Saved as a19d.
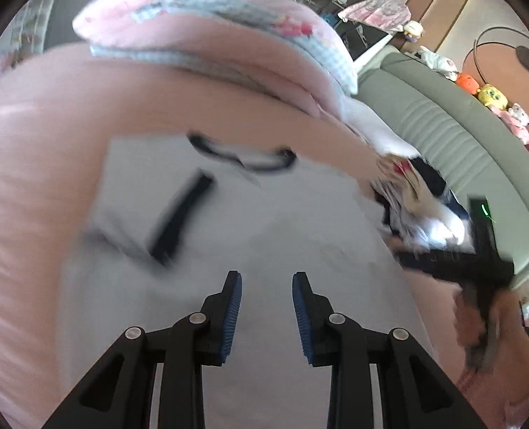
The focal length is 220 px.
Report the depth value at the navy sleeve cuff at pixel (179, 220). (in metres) 0.195m
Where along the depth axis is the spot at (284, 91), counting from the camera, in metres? 0.566m
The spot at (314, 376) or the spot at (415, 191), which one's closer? the spot at (314, 376)
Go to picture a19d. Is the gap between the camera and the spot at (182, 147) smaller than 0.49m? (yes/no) yes
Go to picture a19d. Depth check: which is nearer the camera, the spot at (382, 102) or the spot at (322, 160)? the spot at (322, 160)
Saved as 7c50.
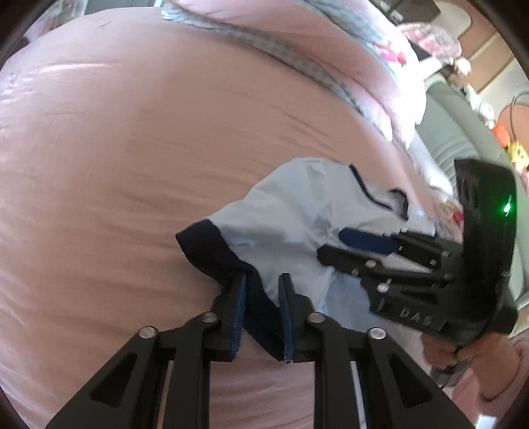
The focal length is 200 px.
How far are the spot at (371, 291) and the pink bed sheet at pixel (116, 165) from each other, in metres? 0.207m
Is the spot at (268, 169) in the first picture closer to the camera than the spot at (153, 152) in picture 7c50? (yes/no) no
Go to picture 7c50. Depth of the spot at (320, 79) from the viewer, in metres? 0.441m
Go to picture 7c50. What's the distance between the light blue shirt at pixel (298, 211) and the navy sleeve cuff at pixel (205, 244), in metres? 0.084m
